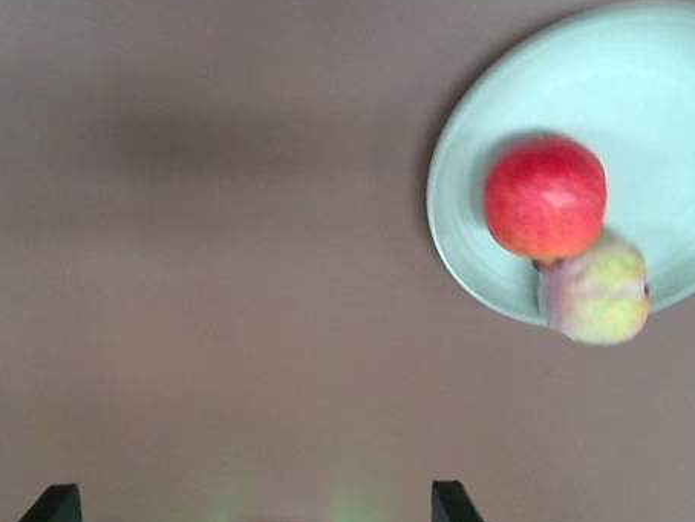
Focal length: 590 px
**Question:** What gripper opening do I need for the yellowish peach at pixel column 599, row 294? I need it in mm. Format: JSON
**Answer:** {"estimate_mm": 70}

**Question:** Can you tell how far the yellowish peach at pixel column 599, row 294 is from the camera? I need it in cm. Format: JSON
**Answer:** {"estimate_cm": 38.3}

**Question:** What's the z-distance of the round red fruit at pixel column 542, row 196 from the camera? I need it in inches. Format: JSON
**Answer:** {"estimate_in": 14.0}

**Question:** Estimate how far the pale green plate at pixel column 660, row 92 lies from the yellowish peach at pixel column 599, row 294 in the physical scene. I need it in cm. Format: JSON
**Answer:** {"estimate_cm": 13.2}

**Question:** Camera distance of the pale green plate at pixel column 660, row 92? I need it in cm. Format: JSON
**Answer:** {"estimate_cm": 36.8}

